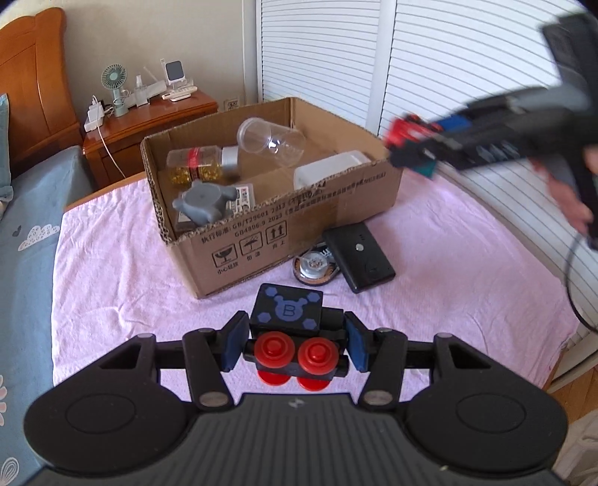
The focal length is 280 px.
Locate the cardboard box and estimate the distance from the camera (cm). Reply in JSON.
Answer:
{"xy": [299, 224], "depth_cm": 24.2}

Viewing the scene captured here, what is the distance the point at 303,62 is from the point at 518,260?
93.4 centimetres

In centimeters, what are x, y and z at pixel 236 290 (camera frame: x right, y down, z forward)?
(-5.3, 3.6, 24.5)

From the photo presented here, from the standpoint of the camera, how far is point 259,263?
24.8cm

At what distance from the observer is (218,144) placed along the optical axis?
1.284ft

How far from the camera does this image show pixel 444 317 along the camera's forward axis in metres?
0.224

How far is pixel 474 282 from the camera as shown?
24.9 cm

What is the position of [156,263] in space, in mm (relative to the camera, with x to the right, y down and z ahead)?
(-144, 13, 265)

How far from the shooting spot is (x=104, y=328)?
21.0 centimetres

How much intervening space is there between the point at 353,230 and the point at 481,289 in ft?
0.500

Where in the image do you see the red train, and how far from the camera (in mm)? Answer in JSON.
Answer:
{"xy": [402, 129], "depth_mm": 185}

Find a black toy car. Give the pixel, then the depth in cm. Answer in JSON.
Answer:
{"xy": [287, 325], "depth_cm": 12.9}

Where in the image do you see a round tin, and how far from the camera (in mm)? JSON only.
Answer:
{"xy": [316, 265], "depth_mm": 252}

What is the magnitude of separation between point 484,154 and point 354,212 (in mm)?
162

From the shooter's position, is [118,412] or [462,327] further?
[462,327]

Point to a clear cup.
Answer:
(272,142)

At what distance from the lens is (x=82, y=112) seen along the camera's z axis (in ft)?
2.512

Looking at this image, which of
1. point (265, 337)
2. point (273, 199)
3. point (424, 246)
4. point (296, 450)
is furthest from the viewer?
point (424, 246)

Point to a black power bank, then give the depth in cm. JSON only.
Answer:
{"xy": [358, 257], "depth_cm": 24.9}

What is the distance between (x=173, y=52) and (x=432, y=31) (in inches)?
39.57

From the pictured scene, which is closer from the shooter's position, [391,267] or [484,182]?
[391,267]

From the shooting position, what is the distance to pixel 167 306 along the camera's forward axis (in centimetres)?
23.2

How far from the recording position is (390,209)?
1.057 ft
